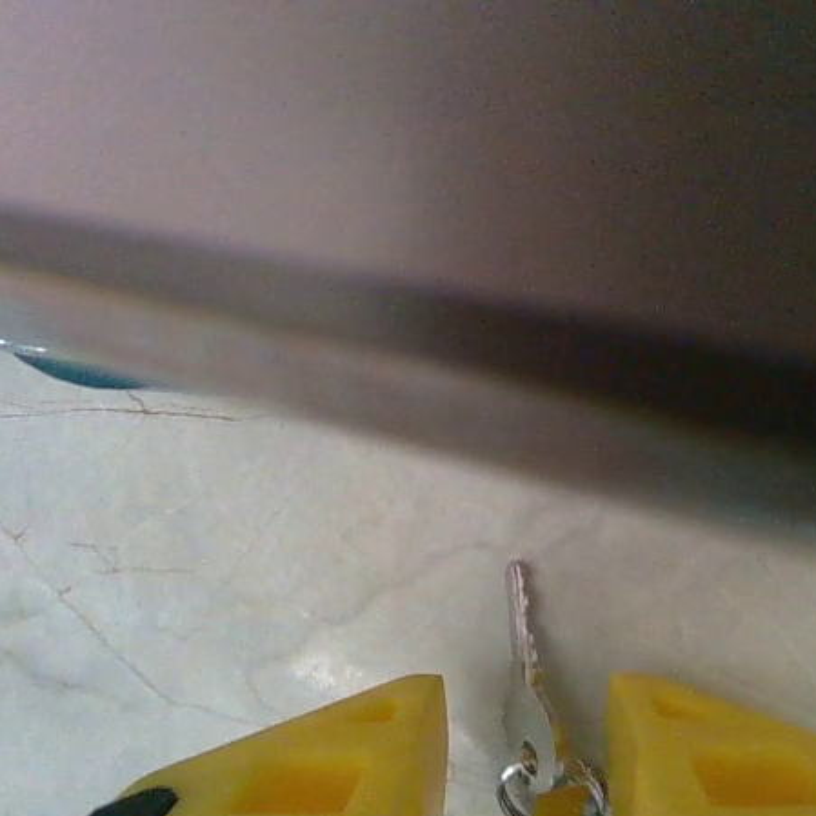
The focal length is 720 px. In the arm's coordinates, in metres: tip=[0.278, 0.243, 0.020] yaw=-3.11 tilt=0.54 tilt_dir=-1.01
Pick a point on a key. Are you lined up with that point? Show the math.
Key: pixel (520, 644)
Going straight down, the gripper lands at: (544, 683)
Offset right in the picture ≈ -0.004 m
Offset up in the picture ≈ 0.005 m
Picture right, in the arm's axes = (cos(yaw), sin(yaw)) = (cos(-3.11), sin(-3.11)) = (-1.000, -0.032)
Picture up, in the arm's axes = (-sin(yaw), cos(yaw)) = (0.032, -1.000)
Move = offset right × picture right + offset up × picture up = -0.004 × (-1.000, -0.032) + 0.005 × (0.032, -1.000) = (0.004, -0.005) m
Target = tip + move = (0.278, 0.243) + (0.004, -0.005) = (0.282, 0.238) m
Distance to move = √(0.004² + (-0.005)²) = 0.006 m
Lined up (within 0.02 m)? 0.006 < 0.02, so yes
